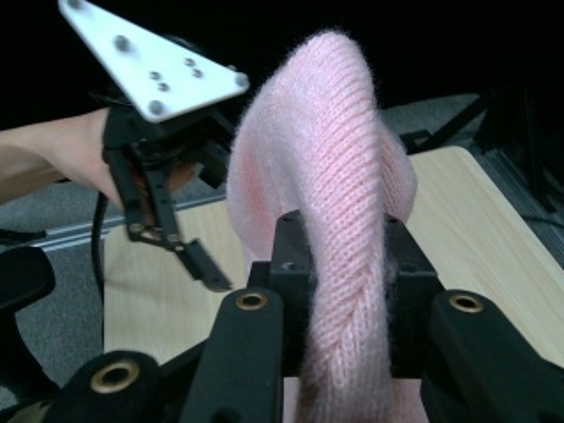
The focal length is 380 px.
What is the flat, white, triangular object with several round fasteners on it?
A mounting plate
Check: the surface at (316, 379) nearer than 1.4 inches to camera? Write 1 for yes and 0 for no.
0
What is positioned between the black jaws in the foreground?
A piece of pink knitted fabric is between the black jaws.
Depth of the pink knit @ (339, 177) from the viewer?
3.0 inches or so.
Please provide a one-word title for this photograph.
Grasping
